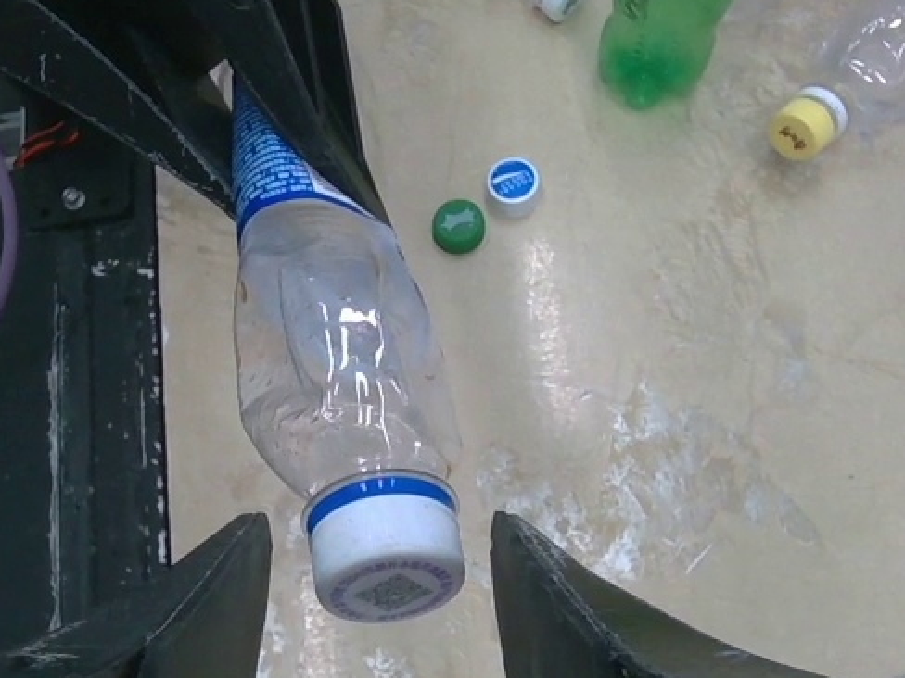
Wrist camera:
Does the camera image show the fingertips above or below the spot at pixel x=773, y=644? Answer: above
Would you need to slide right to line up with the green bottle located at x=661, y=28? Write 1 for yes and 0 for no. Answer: 1
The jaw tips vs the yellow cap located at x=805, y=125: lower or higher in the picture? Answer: lower
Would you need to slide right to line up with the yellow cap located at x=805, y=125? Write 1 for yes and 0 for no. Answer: 1
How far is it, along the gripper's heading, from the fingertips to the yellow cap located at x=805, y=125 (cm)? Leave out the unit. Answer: 27.4
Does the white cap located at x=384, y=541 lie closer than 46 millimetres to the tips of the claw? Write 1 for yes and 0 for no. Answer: 1
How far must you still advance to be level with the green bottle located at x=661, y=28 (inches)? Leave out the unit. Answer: 12.3
